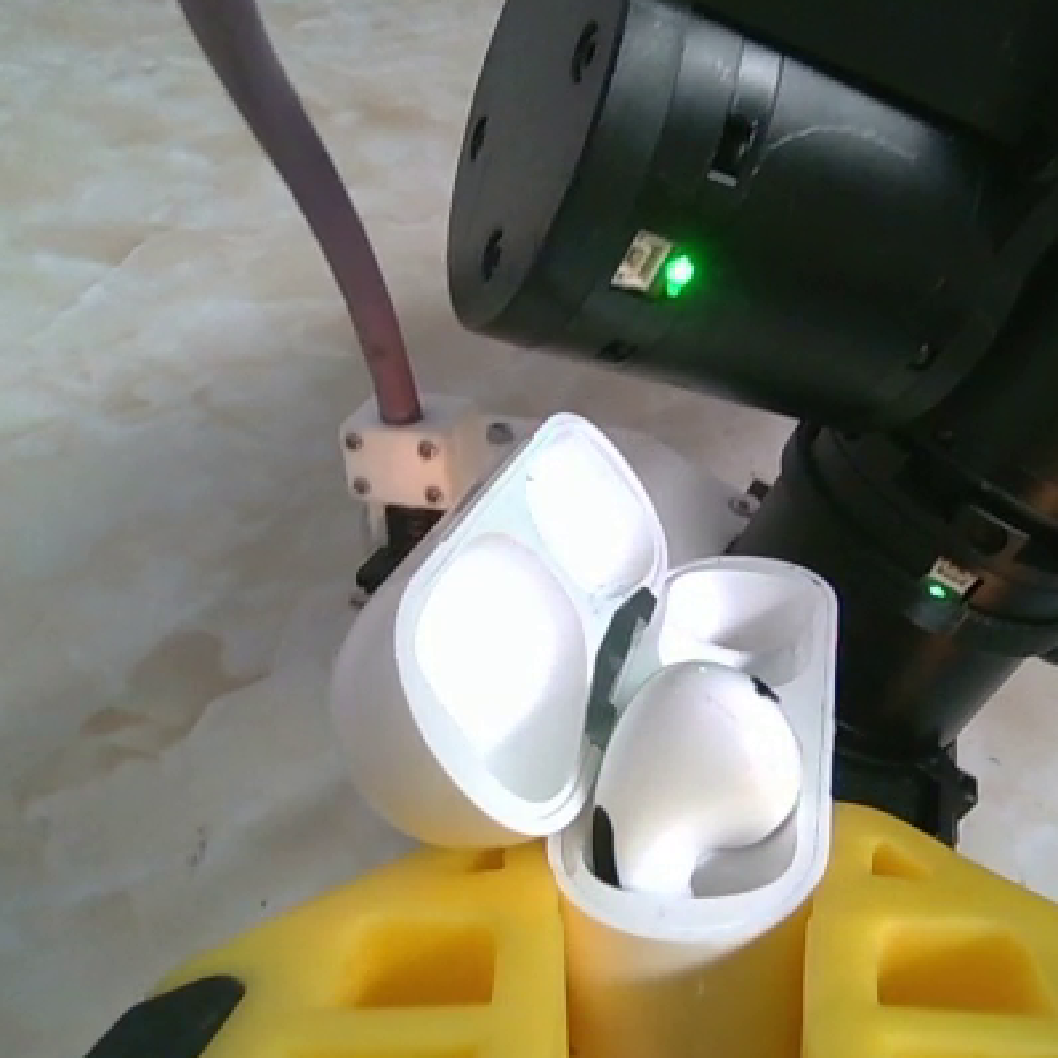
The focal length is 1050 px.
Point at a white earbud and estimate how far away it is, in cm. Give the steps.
Position in the image: (700, 780)
Endpoints: (608, 754), (789, 815)
Size in pixels = √((789 - 608)² + (815 - 754)²) = 191 px
True size ≈ 1.4 cm
Distance from the camera = focal length × true size / size in pixels = 1050 × 1.4 / 191 = 7.7 cm
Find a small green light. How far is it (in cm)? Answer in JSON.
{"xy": [681, 269], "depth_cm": 11.7}
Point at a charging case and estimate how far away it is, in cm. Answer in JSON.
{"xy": [474, 713], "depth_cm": 7.8}
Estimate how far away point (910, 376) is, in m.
0.14
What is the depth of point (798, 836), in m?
0.08
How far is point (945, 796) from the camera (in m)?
0.19
